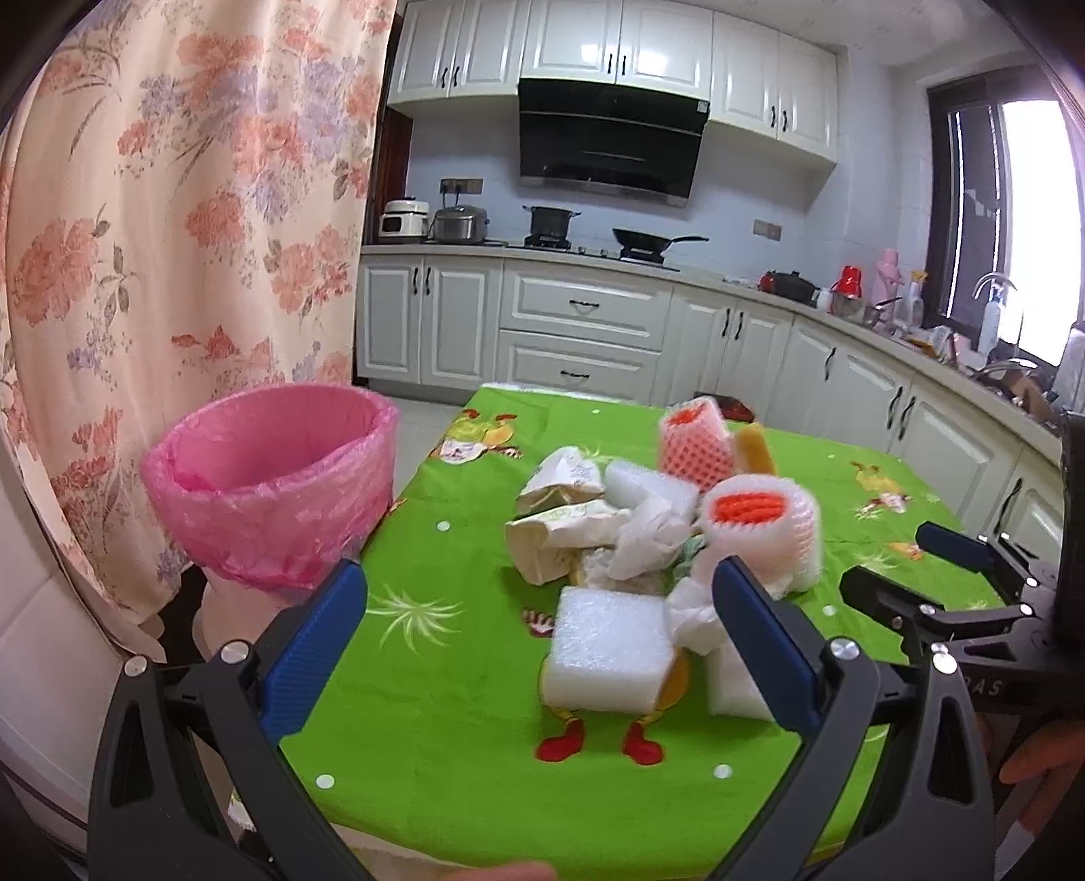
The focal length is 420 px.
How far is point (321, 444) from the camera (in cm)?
44.5
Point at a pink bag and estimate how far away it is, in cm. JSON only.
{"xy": [262, 512], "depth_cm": 23.1}
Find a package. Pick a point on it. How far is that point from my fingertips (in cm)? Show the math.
Where the fingertips would meet: at (539, 555), depth ≈ 13.1 cm
Package: at (567, 478), depth ≈ 35.6 cm
Ahead = object depth − fingertip depth = 35.6 − 13.1 = 22.5 cm
Right of the fingertips ≈ 2.3 cm
Down from the fingertips ≈ -0.7 cm
Distance = √(ahead² + right² + down²) = √(22.5² + 2.3² + (-0.7)²) = 22.6 cm
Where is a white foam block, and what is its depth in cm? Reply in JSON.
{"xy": [612, 652], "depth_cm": 20.1}
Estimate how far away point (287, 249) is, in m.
0.491
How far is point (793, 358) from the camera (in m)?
1.574
